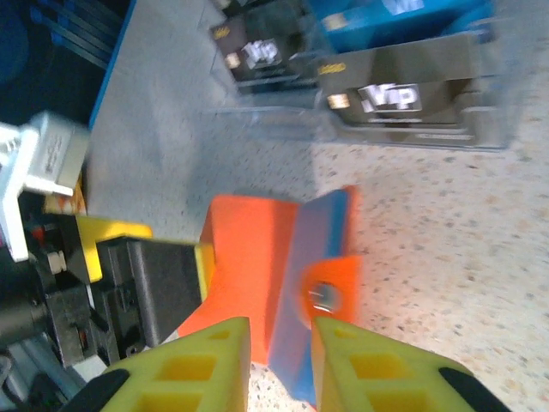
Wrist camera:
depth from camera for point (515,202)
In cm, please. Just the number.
14.9

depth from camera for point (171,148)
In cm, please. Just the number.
38.1

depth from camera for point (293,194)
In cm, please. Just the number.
23.8

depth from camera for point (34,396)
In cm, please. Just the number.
40.7

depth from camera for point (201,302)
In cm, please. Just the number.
19.6

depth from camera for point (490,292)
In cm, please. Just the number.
14.5

